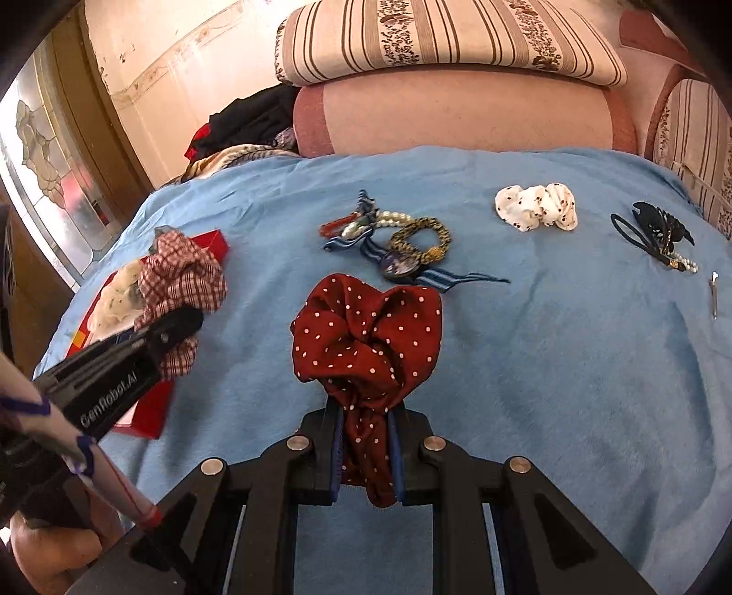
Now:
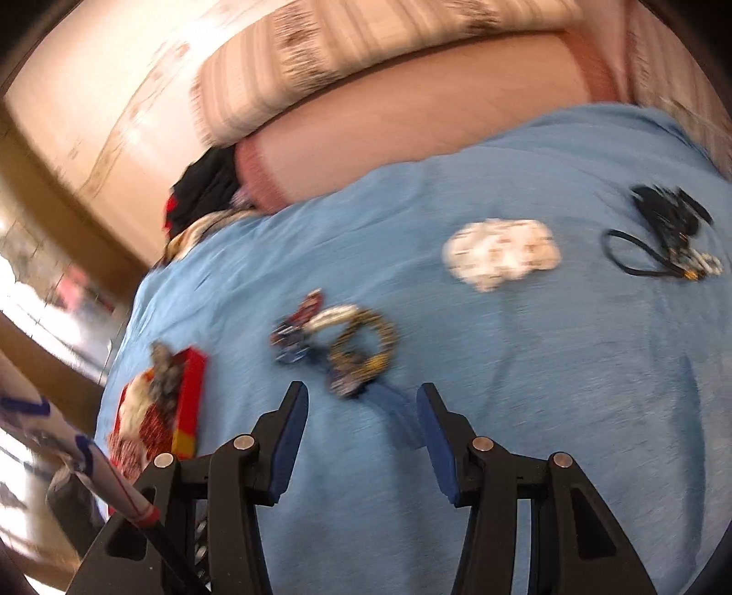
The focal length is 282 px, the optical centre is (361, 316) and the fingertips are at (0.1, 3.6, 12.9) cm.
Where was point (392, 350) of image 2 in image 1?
[448, 248]
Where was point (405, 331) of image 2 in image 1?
[456, 239]
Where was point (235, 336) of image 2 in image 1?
[268, 231]
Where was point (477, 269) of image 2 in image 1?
[524, 206]
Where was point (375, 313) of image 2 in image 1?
[435, 221]
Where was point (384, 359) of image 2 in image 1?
[443, 251]
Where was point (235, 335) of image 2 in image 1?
[268, 230]
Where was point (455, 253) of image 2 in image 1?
[505, 197]
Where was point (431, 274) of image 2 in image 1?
[477, 212]
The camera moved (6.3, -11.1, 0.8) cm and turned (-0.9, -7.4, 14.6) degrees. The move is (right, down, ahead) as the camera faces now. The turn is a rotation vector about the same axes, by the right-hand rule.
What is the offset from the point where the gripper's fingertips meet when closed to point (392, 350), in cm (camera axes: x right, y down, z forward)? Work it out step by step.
Same point in image 1: (448, 248)
Lens distortion: small
Without the rotation = (448, 248) rotated by (0.9, 7.4, -14.6) degrees = (468, 215)
Shift in y = 215 − 350 = -135 px
Pixels from centre = 215 − 316 = -101 px
Depth = (focal length × move down − pixels from centre × move ahead) / shift = (282 × (-11.1) − (-101) × 0.8) / (-135) = (-3130.2 − (-80.8)) / (-135) = -3049.4 / (-135) = 22.6 cm
Right of the camera = (x − centre x) × depth / focal length = (392 − 361) × 22.6 / 282 = 2.5 cm
Down from the camera = (y − centre y) × depth / focal length = (350 − 316) × 22.6 / 282 = 2.7 cm
Offset = (right, down, depth) − fingertips = (2.5, 2.7, 22.6) − (0.1, 3.6, 12.9) = (2.4, -0.9, 9.7) cm
Would the fingertips close on that exact spot? no
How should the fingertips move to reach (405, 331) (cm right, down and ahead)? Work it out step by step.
Same point in image 1: (456, 239)
Lens distortion: small
Without the rotation = (456, 239) rotated by (0.9, 7.4, -14.6) degrees = (474, 203)
Shift in y = 203 − 331 = -128 px
Pixels from centre = 203 − 316 = -113 px
Depth = (focal length × move down − pixels from centre × move ahead) / shift = (282 × (-11.1) − (-113) × 0.8) / (-128) = (-3130.2 − (-90.4)) / (-128) = -3039.8 / (-128) = 23.7 cm
Right of the camera = (x − centre x) × depth / focal length = (405 − 361) × 23.7 / 282 = 3.7 cm
Down from the camera = (y − centre y) × depth / focal length = (331 − 316) × 23.7 / 282 = 1.3 cm
Offset = (right, down, depth) − fingertips = (3.7, 1.3, 23.7) − (0.1, 3.6, 12.9) = (3.6, -2.3, 10.8) cm
Would the fingertips close on that exact spot? no
